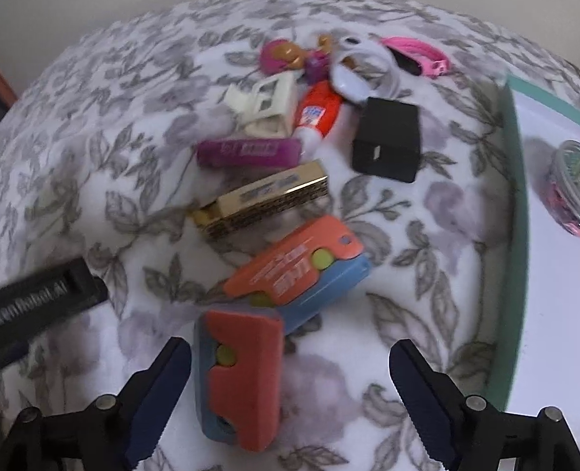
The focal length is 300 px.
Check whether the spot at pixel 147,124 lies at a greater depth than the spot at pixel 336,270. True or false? true
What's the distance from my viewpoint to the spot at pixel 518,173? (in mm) about 150 mm
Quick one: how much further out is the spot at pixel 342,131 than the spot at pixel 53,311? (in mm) about 118 mm
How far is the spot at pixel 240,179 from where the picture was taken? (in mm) about 200 mm
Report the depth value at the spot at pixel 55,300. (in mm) about 91 mm
